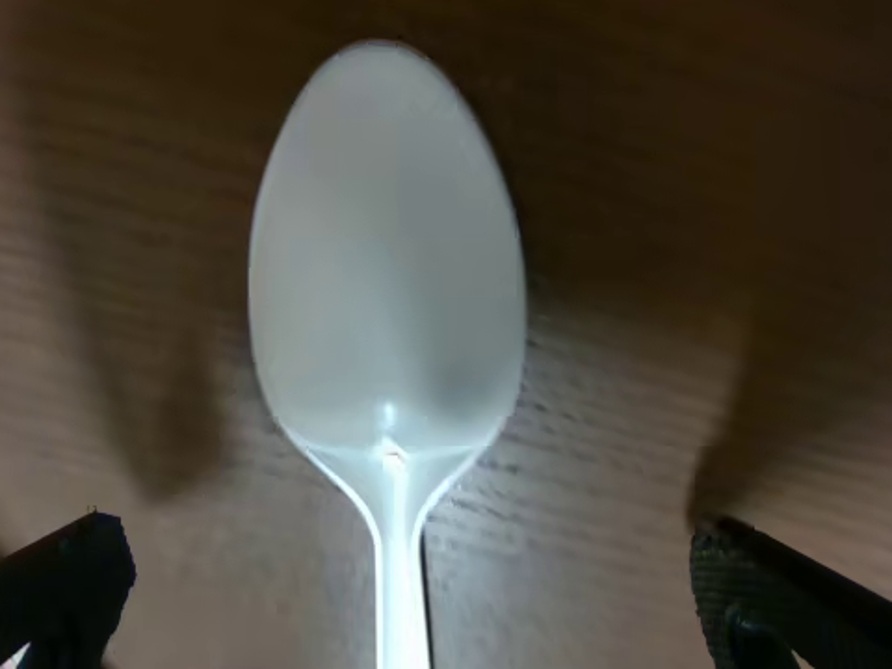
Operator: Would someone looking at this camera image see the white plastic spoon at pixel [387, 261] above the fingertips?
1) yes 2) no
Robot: 1) yes
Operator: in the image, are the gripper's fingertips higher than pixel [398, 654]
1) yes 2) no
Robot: 1) yes
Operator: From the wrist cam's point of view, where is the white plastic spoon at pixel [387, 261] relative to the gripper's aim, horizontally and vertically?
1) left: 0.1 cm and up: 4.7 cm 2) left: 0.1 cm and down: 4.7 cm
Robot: 1) left: 0.1 cm and up: 4.7 cm
